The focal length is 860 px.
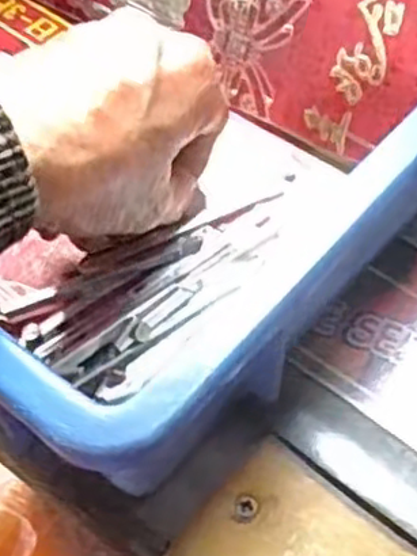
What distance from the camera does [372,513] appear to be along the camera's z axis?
0.271 meters

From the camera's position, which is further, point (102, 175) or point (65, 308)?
point (65, 308)

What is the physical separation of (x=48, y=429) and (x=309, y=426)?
0.355 ft

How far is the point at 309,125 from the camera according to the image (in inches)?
14.25

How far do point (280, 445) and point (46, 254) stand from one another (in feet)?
0.396

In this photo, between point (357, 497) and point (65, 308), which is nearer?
point (357, 497)

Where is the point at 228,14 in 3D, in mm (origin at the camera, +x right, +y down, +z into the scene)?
(9, -111, 368)

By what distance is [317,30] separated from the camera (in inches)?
13.67

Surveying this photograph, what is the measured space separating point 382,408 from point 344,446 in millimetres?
21

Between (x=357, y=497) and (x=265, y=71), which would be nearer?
(x=357, y=497)

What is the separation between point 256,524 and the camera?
273 millimetres

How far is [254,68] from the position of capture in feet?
1.211

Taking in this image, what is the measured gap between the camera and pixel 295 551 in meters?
0.266

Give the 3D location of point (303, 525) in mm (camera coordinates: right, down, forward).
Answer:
(30, 79, 271)

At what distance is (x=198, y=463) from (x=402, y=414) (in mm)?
73

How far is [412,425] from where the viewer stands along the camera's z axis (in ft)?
0.958

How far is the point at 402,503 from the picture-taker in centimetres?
27.3

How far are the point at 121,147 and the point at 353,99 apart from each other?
13.1 cm

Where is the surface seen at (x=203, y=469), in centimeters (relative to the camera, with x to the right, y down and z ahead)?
(-0.2, 6.5, 28.6)

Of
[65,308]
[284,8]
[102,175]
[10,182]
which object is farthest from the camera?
[284,8]

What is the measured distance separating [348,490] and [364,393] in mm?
38

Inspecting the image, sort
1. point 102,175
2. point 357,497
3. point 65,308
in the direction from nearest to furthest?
point 102,175 → point 357,497 → point 65,308

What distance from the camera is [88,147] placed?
0.241m
